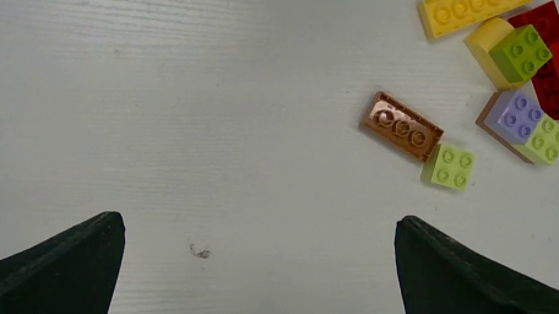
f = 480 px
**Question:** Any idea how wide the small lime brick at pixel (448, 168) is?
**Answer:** roughly 36 mm

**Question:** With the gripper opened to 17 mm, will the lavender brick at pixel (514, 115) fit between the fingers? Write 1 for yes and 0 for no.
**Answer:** 0

